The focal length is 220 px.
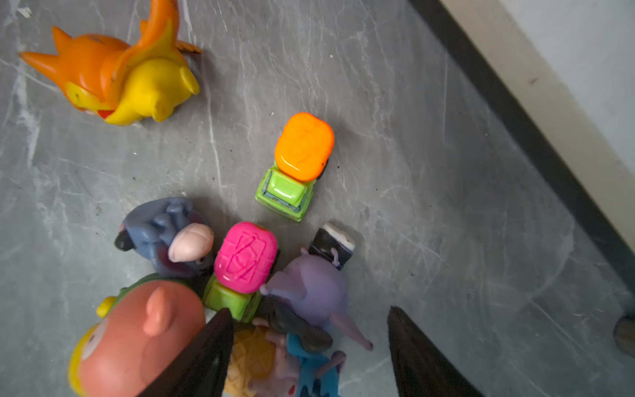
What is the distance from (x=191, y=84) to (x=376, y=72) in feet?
0.364

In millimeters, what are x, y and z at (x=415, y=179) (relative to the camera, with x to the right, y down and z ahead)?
(68, -8, 145)

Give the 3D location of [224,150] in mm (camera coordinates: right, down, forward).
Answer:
(-52, -24, 136)

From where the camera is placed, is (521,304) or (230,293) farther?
(521,304)

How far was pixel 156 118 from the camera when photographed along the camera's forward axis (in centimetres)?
9.9

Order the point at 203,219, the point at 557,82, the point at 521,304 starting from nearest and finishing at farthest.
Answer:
1. the point at 557,82
2. the point at 203,219
3. the point at 521,304

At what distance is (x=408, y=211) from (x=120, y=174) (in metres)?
0.177

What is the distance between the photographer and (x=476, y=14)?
0.090m

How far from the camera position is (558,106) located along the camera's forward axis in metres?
0.088

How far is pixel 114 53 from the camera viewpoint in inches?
3.87

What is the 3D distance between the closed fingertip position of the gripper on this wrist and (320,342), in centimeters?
1.2

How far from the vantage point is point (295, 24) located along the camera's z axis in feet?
0.470

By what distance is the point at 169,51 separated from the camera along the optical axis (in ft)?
0.334

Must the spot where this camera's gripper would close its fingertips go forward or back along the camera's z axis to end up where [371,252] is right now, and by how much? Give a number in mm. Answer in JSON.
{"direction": "forward", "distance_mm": 46}

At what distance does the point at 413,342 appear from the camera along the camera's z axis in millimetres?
72

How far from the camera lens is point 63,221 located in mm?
128

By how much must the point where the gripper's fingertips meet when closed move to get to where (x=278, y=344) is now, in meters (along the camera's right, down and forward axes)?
(-0.014, 0.019, 0.014)

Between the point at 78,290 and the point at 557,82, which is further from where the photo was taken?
the point at 78,290

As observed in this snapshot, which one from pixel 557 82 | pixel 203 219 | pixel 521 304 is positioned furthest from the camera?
pixel 521 304

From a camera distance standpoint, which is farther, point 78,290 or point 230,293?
point 78,290

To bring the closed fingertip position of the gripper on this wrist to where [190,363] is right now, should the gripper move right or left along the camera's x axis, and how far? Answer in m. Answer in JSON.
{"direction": "left", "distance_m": 0.034}

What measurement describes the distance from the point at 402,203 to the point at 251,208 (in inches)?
3.75

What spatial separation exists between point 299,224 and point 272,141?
5.1cm

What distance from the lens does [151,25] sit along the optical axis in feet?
0.290

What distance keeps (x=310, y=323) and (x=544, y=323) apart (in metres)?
0.164

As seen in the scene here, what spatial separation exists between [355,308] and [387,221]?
5.5 cm

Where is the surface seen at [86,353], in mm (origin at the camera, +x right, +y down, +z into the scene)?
(-74, 50, 74)
